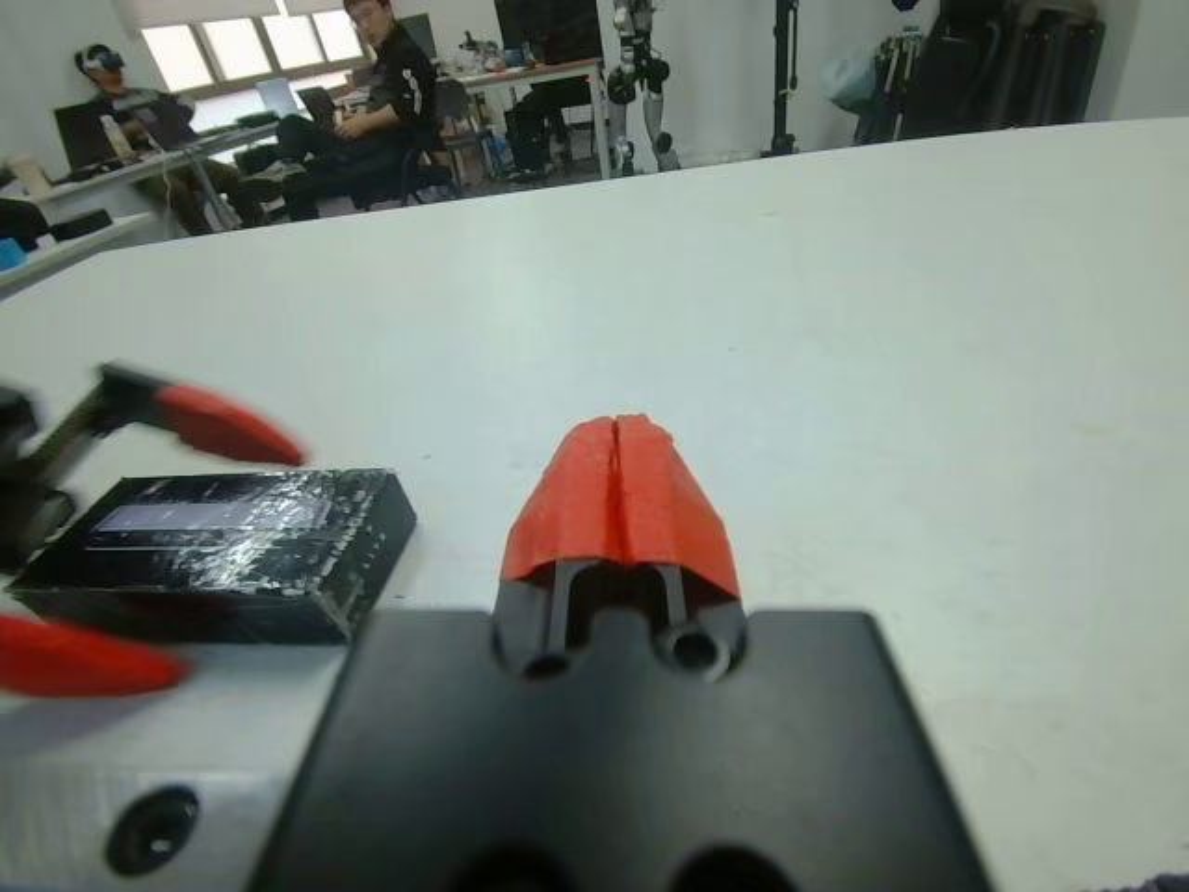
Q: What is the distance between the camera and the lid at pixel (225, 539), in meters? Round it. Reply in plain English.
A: The distance between the lens and the lid at pixel (225, 539) is 0.17m.
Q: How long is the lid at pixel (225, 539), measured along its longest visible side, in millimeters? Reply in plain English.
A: The longest side of the lid at pixel (225, 539) is approximately 111mm.
